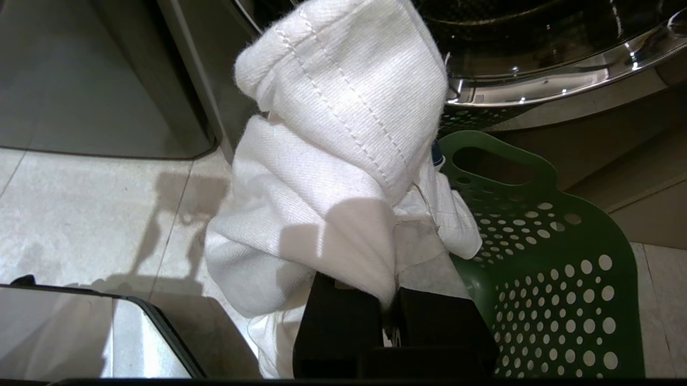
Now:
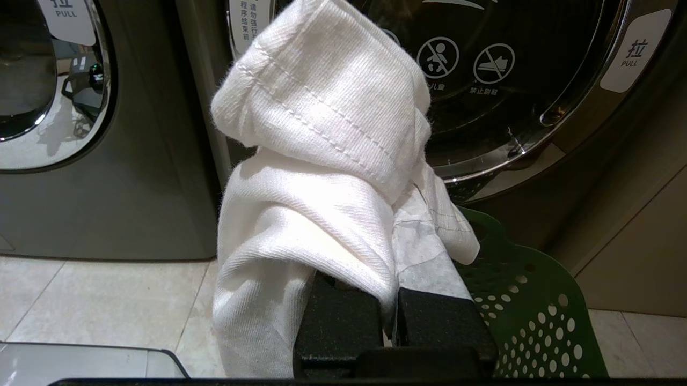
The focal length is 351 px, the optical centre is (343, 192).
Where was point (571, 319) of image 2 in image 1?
[609, 287]
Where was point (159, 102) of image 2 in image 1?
out of view
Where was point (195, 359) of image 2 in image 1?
[183, 269]
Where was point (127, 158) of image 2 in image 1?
[52, 36]
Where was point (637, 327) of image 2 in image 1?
[654, 261]
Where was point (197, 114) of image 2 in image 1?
out of view
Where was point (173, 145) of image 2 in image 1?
[113, 21]
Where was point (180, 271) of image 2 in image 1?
[160, 170]
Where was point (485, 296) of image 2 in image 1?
[507, 234]
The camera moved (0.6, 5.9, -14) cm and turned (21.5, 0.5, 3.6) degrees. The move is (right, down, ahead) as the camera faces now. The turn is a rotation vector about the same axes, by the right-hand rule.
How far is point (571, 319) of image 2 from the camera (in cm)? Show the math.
Match in image 1: (609, 287)
Lens distortion: small
With the camera's turn undone = (609, 287) rotated by (-21.5, -0.5, -3.6) degrees = (665, 429)
Disparity in y = 429 - 319 = 110 px
Pixels from centre = 429 - 192 = 237 px
Depth = (focal length * move down - pixels from centre * move ahead) / disparity = (351 * 5.9 - 237 * (-14)) / 110 = (2070.9 - (-3318)) / 110 = 5388.9 / 110 = 49.0 cm
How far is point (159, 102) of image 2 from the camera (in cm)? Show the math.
Match in image 1: out of view, so can't triangulate
Estimated depth: about 53.8 cm
